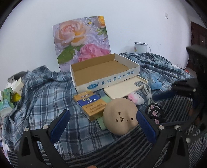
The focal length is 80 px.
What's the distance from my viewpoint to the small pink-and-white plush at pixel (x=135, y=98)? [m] 0.180 m
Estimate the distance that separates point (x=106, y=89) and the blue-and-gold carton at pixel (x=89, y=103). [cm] 9.1 cm
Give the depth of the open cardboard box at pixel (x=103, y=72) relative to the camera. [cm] 32.7 cm
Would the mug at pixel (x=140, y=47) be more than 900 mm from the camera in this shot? no
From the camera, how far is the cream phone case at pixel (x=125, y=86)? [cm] 25.4 cm
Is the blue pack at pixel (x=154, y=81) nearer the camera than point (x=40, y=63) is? yes
